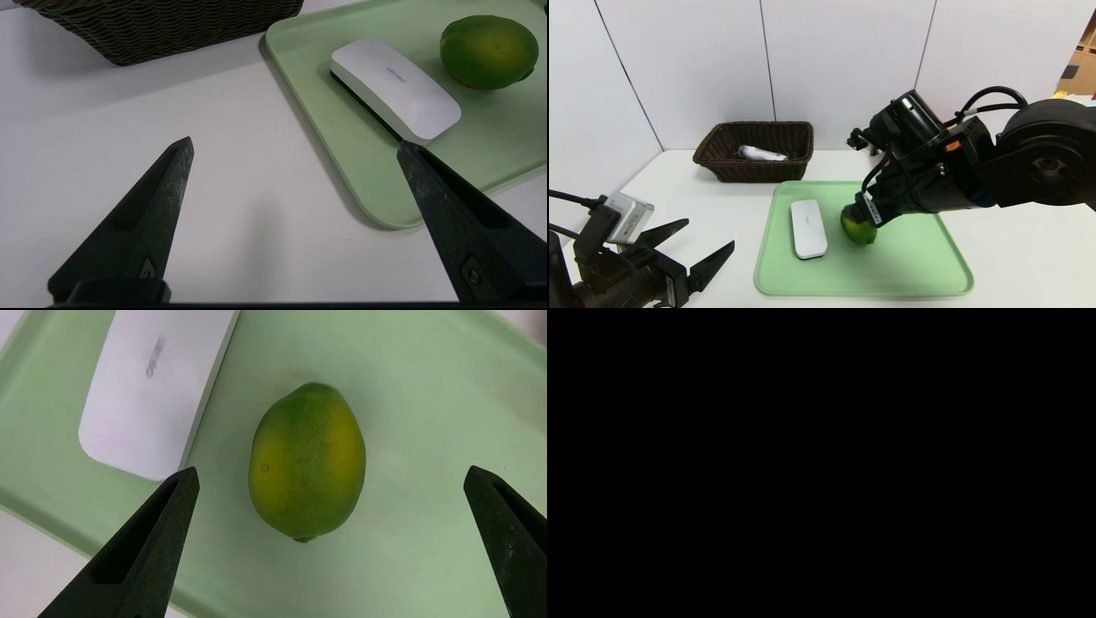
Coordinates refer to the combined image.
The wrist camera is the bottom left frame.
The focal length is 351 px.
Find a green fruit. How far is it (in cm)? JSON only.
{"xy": [307, 464], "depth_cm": 16.5}
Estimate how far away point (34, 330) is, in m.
0.216
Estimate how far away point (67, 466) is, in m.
0.222
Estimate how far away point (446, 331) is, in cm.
23.1
